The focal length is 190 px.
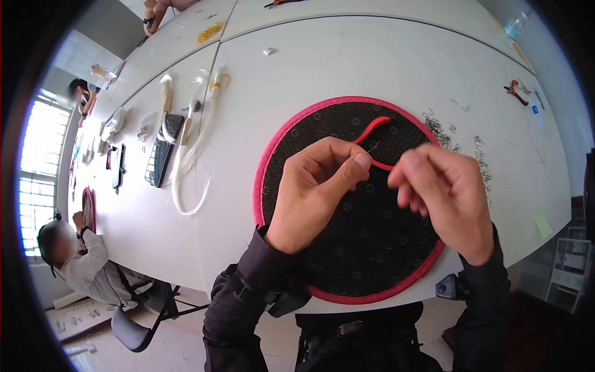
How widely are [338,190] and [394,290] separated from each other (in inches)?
7.18

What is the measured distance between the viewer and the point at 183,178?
0.305 metres

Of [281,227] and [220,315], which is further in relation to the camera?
[220,315]

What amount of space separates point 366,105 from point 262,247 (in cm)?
24.0

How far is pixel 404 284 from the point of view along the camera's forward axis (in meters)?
0.226

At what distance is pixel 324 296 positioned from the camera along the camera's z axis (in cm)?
24.0

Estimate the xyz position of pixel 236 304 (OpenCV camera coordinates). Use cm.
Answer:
(-9.3, 13.8, 20.0)

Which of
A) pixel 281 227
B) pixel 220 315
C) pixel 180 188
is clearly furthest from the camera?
pixel 180 188

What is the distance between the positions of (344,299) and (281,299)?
9.0 cm

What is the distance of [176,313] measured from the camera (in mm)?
703

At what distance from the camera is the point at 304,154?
17.9 cm

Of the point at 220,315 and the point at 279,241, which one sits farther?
the point at 220,315

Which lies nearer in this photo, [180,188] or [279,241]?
[279,241]

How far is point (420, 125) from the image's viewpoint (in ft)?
0.790

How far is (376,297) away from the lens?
0.231 m

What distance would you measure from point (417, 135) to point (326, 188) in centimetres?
18.4

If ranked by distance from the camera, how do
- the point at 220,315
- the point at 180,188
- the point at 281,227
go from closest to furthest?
the point at 281,227 < the point at 220,315 < the point at 180,188

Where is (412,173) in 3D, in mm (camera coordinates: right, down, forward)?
(80, -18, 132)

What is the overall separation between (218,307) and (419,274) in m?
0.287

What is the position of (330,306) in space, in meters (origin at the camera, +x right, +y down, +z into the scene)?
(0.031, 0.166, 0.250)

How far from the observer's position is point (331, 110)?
10.22 inches

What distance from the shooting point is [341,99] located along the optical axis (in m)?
0.260

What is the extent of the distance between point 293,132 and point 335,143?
106 millimetres
